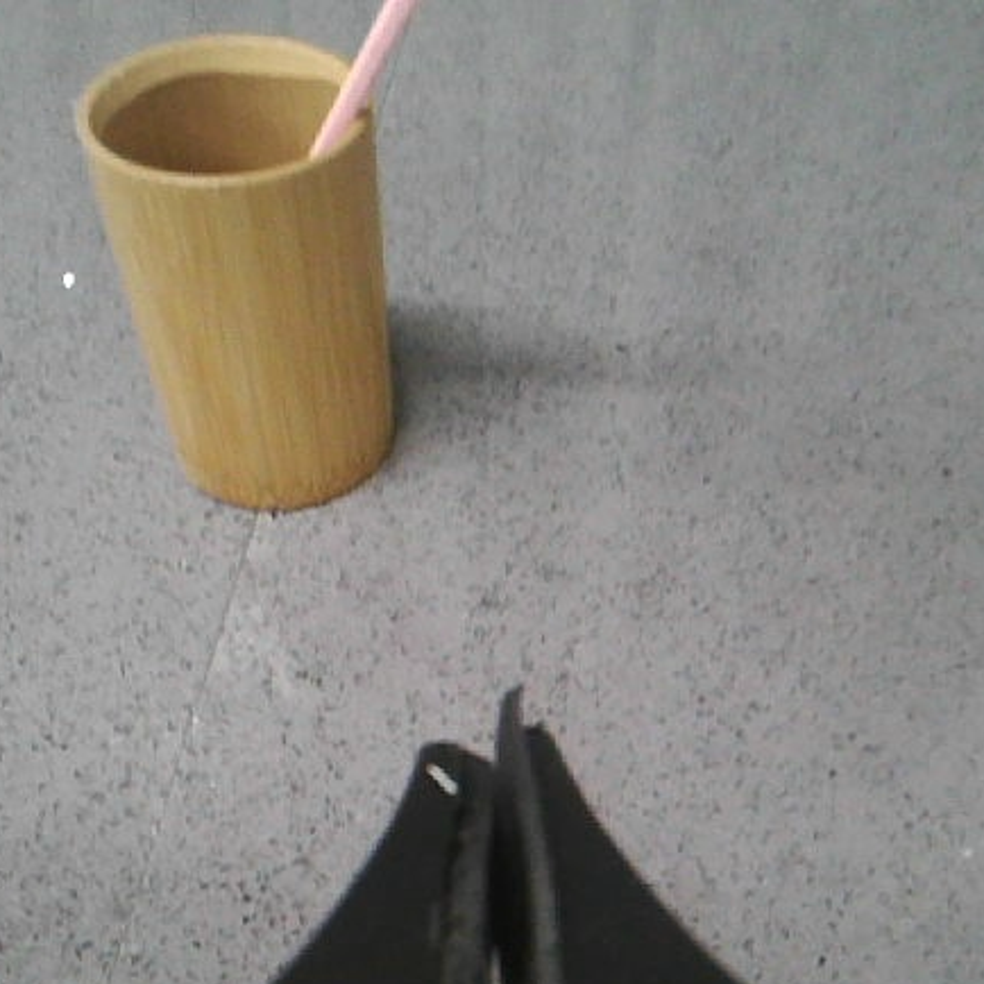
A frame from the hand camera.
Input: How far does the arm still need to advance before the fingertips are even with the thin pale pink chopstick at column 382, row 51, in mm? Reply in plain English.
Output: Along the gripper's pointing direction, the thin pale pink chopstick at column 382, row 51 lies ahead of the fingertips by 218 mm.
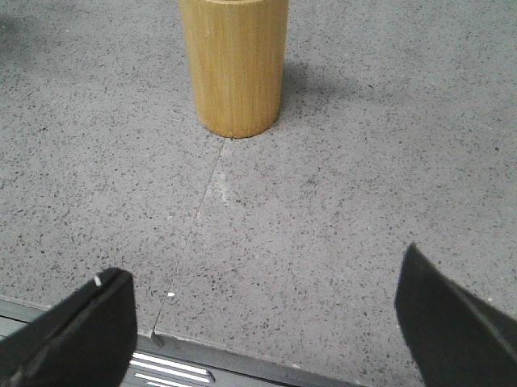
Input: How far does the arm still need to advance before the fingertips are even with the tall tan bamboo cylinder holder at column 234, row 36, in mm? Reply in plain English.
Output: Along the gripper's pointing direction, the tall tan bamboo cylinder holder at column 234, row 36 lies ahead of the fingertips by 194 mm.
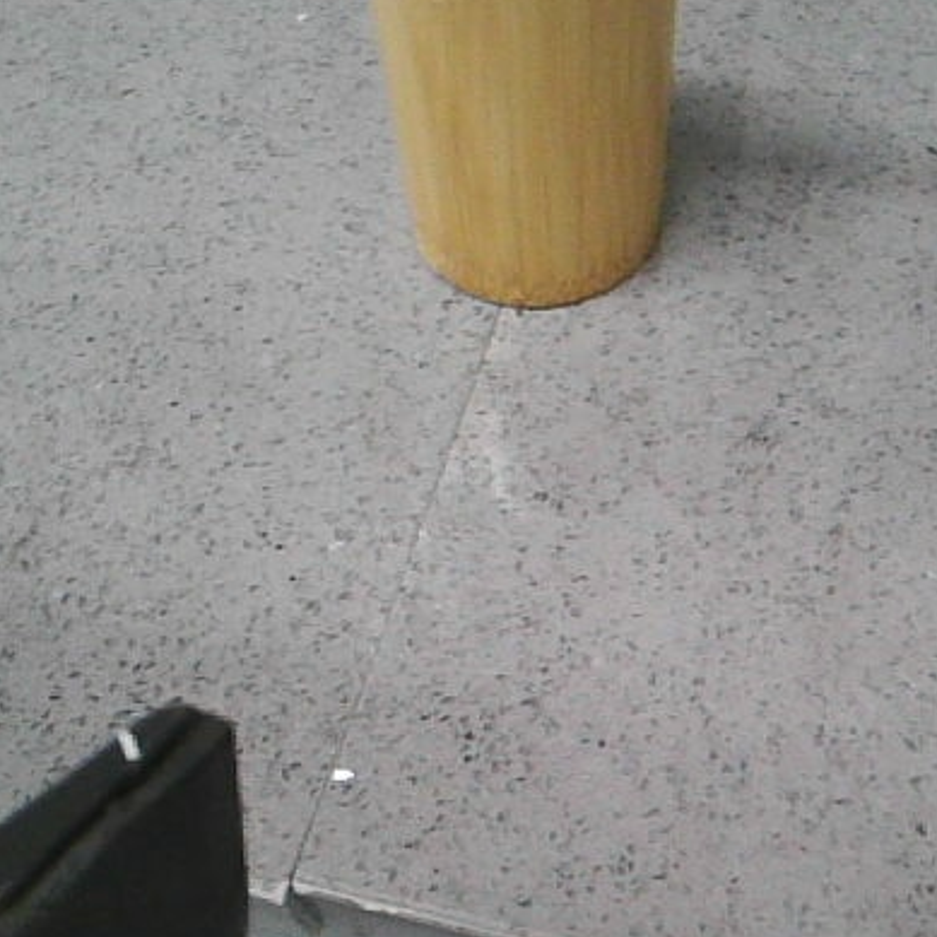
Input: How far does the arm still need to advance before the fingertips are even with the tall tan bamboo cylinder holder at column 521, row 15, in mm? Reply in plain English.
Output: Along the gripper's pointing direction, the tall tan bamboo cylinder holder at column 521, row 15 lies ahead of the fingertips by 196 mm.
